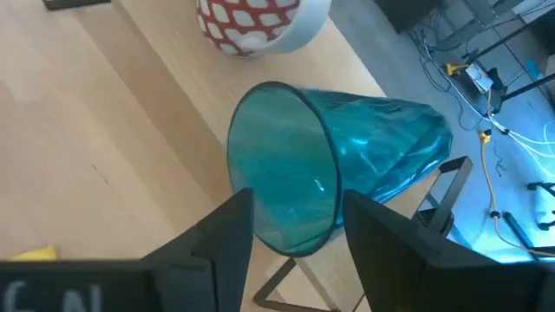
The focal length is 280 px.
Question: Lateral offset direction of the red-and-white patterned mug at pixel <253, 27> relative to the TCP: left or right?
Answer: Left, as far as I can tell.

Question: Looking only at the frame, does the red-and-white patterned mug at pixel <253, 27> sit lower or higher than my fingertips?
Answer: The red-and-white patterned mug at pixel <253, 27> is higher in the frame.

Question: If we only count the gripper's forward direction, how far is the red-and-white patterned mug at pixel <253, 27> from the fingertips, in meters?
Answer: The red-and-white patterned mug at pixel <253, 27>: 0.108 meters.

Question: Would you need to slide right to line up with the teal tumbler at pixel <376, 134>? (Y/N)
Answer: Y

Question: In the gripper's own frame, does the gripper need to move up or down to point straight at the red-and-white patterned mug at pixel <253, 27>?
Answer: It's up.

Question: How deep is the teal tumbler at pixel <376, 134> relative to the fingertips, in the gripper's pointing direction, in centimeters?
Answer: 3.5 centimeters more.

